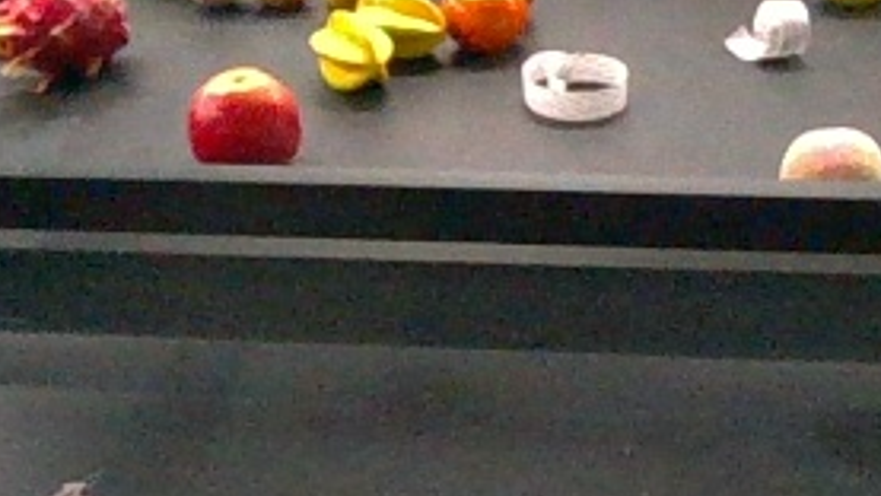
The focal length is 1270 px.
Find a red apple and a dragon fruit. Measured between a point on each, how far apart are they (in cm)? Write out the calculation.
Red apple: at (246, 106), depth ≈ 104.3 cm
Dragon fruit: at (55, 33), depth ≈ 118.6 cm
Difference in the image plane ≈ 22.4 cm
Depth difference = 118.6 - 104.3 = 14.3 cm
Distance = sqrt(difference in the image plane^2 + depth difference^2) = sqrt(22.4^2 + 14.3^2) = 26.6 cm
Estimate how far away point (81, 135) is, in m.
1.115
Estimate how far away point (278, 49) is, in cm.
127.0
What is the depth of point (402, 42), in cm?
122.2
